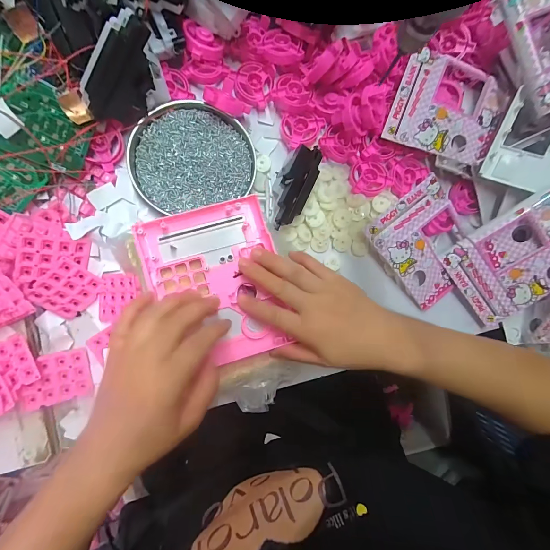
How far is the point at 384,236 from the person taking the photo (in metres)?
0.36

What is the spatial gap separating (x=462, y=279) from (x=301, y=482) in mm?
307

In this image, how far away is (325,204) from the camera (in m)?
0.36

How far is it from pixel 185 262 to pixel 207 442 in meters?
0.26

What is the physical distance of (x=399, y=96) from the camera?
1.167ft

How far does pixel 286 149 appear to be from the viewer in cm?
37.1

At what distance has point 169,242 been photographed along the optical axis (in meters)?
0.31

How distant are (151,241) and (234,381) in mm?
171

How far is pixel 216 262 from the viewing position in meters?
0.32

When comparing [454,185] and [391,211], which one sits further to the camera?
[454,185]

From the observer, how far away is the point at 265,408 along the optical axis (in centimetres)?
31.7

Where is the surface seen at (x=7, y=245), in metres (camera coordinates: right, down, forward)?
(-0.254, -0.028, 0.276)

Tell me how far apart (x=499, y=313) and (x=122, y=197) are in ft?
1.60

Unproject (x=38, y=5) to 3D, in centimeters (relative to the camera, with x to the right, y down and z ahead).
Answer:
(-21.3, -24.4, 26.3)

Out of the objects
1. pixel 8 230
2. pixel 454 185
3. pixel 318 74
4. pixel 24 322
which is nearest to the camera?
pixel 8 230

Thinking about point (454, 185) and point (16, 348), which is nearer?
point (16, 348)

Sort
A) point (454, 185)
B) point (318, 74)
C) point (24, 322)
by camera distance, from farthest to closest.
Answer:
point (454, 185)
point (318, 74)
point (24, 322)

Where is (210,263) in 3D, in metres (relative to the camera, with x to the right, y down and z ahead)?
(-0.070, -0.013, 0.315)

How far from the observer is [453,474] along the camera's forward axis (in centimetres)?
80.5

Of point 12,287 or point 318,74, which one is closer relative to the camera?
point 12,287

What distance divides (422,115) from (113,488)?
0.48 meters

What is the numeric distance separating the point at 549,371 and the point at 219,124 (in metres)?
0.42

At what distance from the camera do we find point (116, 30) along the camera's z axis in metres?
0.25
